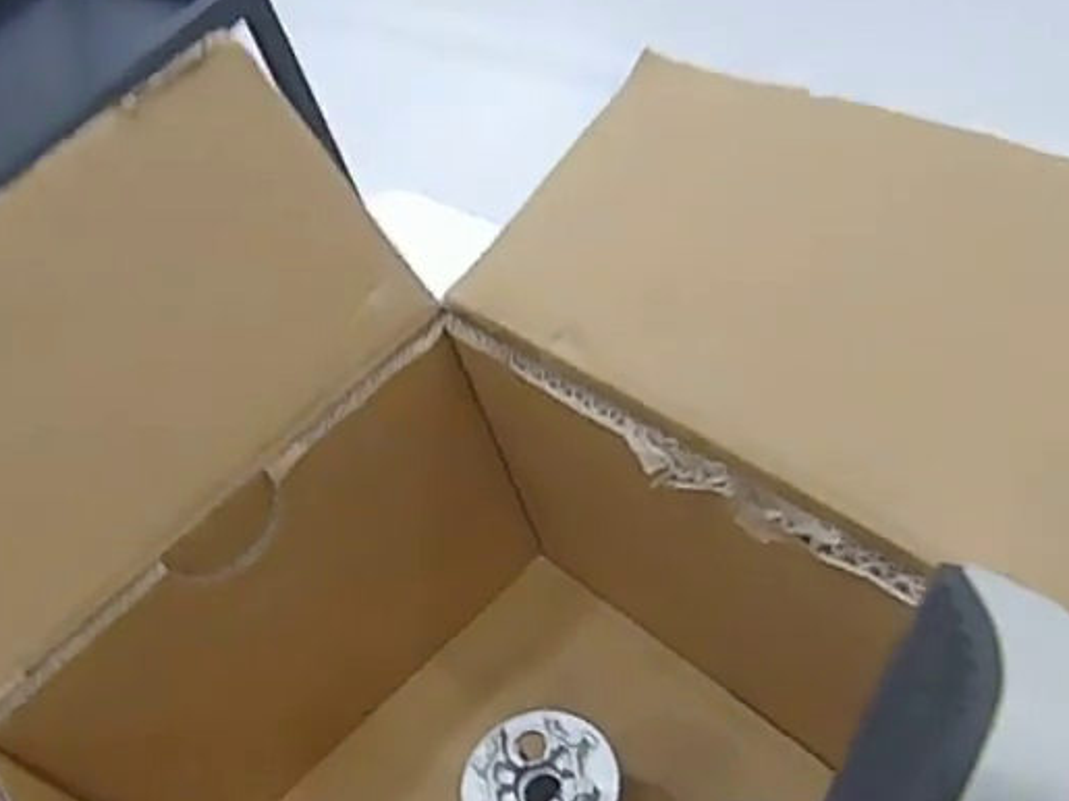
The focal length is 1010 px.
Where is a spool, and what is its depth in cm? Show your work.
Pixel: (534, 789)
Edge pixels: (459, 797), (621, 797)
Size in the image = 621 − 459 = 162 px
Actual size ≈ 5.8 cm
Depth = focal length × actual size / size in the image = 1010 × 5.8 / 162 = 36.2 cm
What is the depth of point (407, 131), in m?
1.822
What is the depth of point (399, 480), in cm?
41.2
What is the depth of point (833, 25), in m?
1.609
